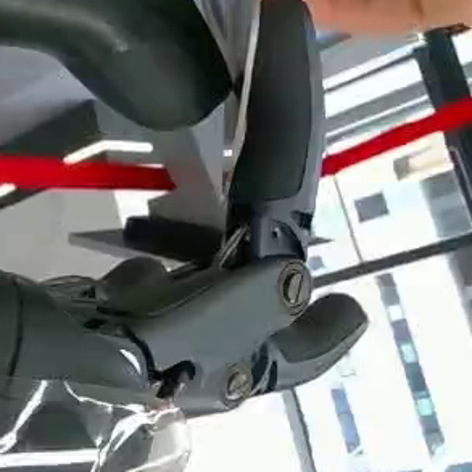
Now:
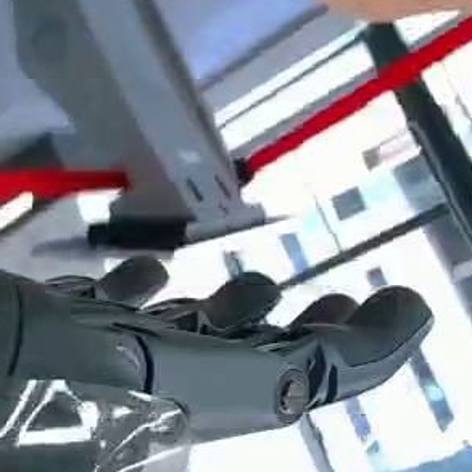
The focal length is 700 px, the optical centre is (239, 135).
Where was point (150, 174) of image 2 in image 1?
[193, 176]
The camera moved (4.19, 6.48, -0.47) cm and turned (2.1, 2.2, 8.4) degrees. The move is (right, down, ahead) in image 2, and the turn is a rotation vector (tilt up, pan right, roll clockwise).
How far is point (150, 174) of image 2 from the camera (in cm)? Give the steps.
Match in image 1: (193, 176)
Lens distortion: small
With the camera's turn undone = (193, 176) rotated by (-2.1, -2.2, -8.4) degrees = (174, 210)
Disparity in y = 210 − 174 = 36 px
Pixels from centre = 210 − 135 = 75 px
Depth = (focal length × move down − pixels from centre × move ahead) / disparity = (700 × 6.48 − 75 × (-0.47)) / 36 = (4536 − (-35.25)) / 36 = 4571.25 / 36 = 127.0 cm
